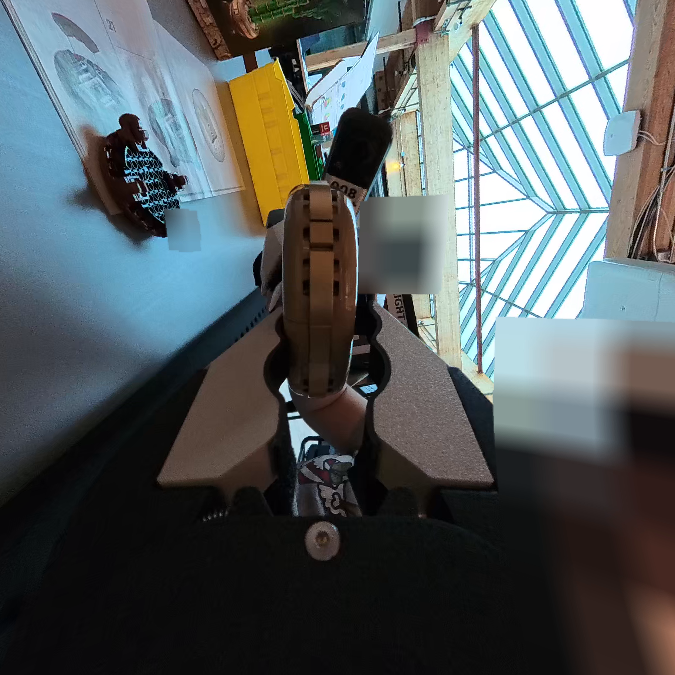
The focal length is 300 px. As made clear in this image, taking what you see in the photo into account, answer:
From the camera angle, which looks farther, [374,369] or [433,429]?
[374,369]

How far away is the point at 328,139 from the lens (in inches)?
51.09

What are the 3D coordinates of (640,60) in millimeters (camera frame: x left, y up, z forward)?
(-1906, 1742, 1881)

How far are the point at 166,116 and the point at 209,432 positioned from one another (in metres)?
0.363

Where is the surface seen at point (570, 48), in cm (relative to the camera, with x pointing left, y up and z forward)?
(-358.0, 445.0, 457.3)

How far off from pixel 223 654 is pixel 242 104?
2.409 feet

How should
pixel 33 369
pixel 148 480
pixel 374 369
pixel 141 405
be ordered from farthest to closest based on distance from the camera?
pixel 141 405 > pixel 33 369 > pixel 374 369 > pixel 148 480

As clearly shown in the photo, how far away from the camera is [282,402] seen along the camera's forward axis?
82 millimetres

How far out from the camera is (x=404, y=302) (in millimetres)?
835

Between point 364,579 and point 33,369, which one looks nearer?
point 364,579

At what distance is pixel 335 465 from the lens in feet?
1.449

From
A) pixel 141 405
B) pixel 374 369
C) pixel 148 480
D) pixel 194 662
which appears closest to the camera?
pixel 194 662

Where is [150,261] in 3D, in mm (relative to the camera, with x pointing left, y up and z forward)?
(158, 65, 248)

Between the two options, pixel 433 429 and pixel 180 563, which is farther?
pixel 433 429

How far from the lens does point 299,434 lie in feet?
2.117

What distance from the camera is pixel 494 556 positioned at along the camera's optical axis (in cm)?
4.9

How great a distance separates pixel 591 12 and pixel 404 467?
6915 mm

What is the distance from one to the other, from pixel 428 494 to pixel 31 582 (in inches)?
6.27

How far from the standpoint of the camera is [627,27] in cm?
381.3

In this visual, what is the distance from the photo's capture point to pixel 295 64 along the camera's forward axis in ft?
12.930

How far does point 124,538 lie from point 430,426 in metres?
0.067

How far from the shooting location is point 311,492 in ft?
1.309
